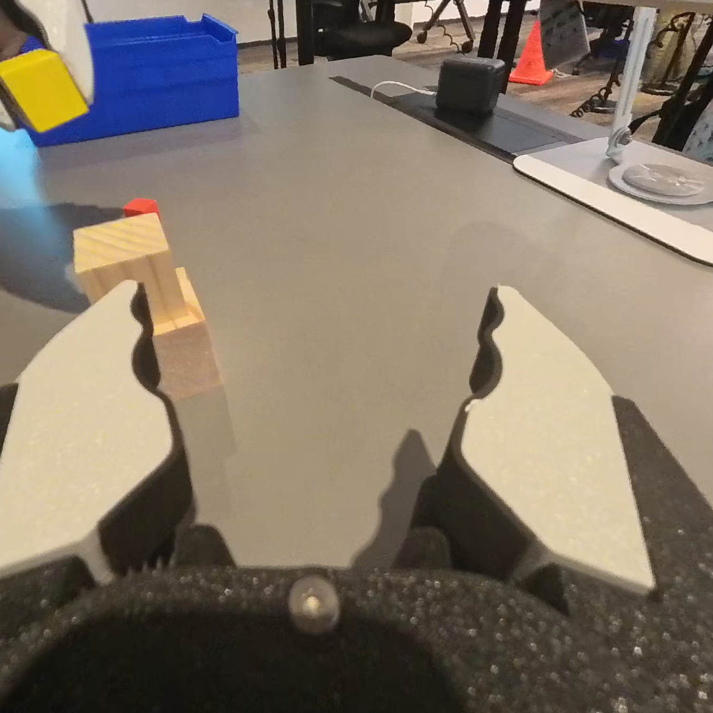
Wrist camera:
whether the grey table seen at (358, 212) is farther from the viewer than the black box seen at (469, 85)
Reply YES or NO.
NO.
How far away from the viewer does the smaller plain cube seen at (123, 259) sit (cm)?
16.9 centimeters.
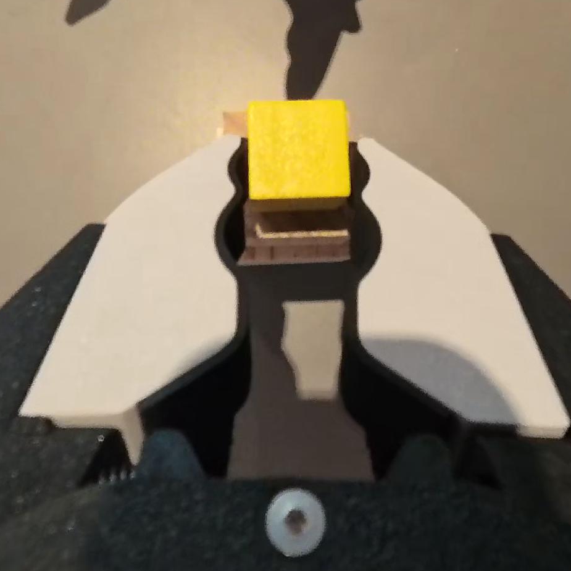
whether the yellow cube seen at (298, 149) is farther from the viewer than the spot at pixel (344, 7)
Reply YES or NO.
NO.
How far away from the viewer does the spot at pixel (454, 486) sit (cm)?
5.9 centimeters.
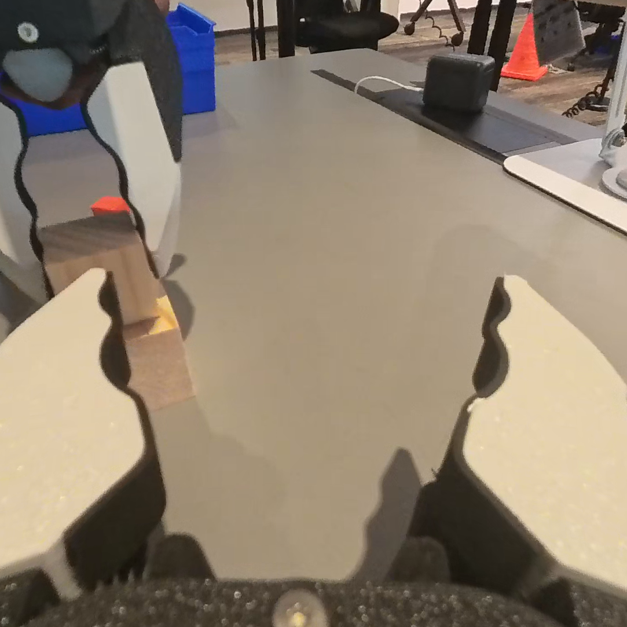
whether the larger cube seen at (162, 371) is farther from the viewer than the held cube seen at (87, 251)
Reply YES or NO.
YES.
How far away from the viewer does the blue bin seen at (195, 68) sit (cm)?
56.3 centimeters.
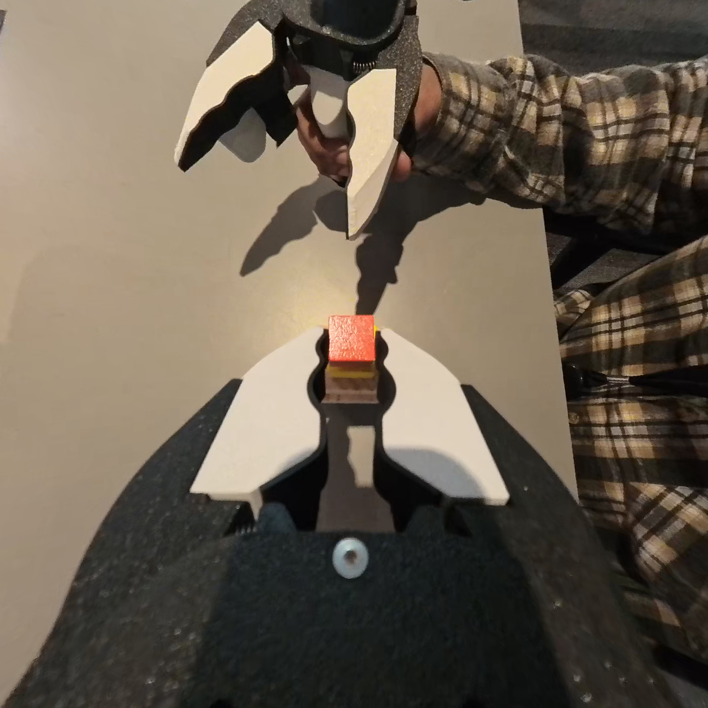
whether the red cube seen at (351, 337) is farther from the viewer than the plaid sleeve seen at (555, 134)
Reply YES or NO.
NO.
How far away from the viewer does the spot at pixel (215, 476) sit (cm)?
6.5 centimeters.
